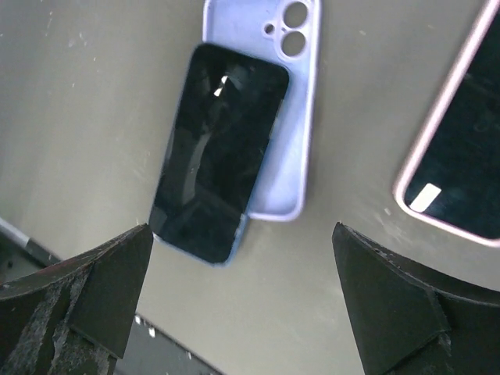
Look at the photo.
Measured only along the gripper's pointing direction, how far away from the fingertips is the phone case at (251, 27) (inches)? 5.3 in
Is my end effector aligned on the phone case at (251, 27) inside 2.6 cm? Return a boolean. False
